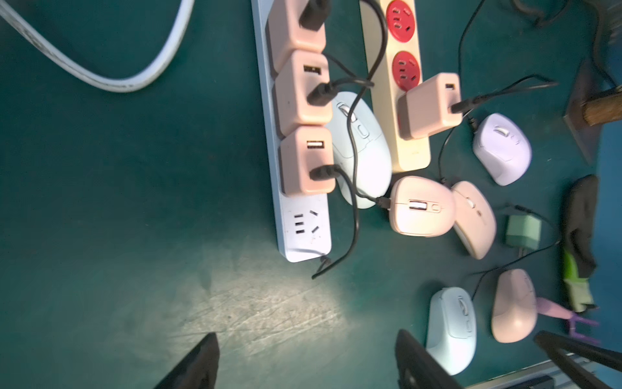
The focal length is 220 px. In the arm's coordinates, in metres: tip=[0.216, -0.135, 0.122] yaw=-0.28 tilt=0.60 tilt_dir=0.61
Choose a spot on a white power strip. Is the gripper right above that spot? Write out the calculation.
White power strip: pixel (301, 214)
Going straight down, the gripper lands at: (258, 268)
Gap right in the picture ≈ 0.030 m
Gap up in the picture ≈ 0.046 m
Picture right, in the arm's axes = (cos(yaw), sin(yaw)) = (cos(-0.28), sin(-0.28)) = (0.961, -0.276)
Picture up, in the arm's axes = (-sin(yaw), cos(yaw)) = (0.276, 0.961)
Move = gap right * picture right + gap up * picture up = 0.030 * (0.961, -0.276) + 0.046 * (0.276, 0.961) = (0.042, 0.036) m
Goal = tip + move = (0.216, -0.135) + (0.042, 0.036) = (0.258, -0.099) m
Length of the move = sqrt(0.042^2 + 0.036^2) = 0.055 m
Lined up (within 0.02 m)? 0.055 >= 0.02, so no
